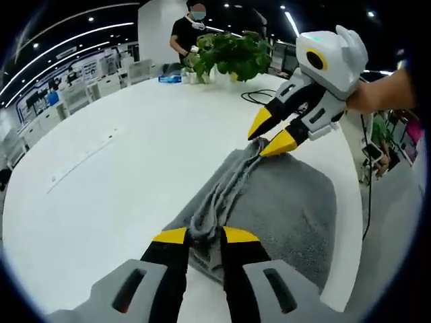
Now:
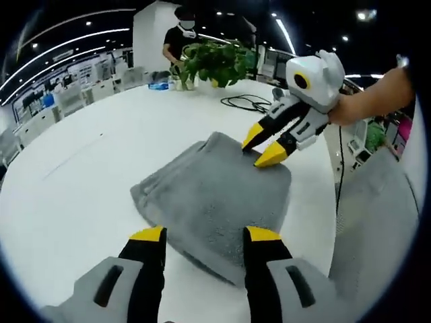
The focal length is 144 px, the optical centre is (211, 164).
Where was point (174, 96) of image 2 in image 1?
[188, 90]
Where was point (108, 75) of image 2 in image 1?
[113, 70]
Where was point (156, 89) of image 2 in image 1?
[168, 82]
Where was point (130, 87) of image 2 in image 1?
[138, 80]
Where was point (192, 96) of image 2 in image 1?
[208, 90]
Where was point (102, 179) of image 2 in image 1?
[117, 197]
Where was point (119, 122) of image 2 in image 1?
[130, 120]
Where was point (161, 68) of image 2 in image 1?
[171, 60]
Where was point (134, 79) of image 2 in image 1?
[141, 72]
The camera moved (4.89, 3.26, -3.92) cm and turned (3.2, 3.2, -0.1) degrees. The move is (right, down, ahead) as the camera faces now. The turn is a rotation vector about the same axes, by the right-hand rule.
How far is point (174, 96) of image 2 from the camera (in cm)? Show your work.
Same point in image 1: (188, 90)
Lens distortion: too large to triangulate
Depth ~ 61.3 cm
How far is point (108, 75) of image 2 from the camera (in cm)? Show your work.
Same point in image 1: (113, 70)
Lens distortion: too large to triangulate
Depth ~ 199.1 cm
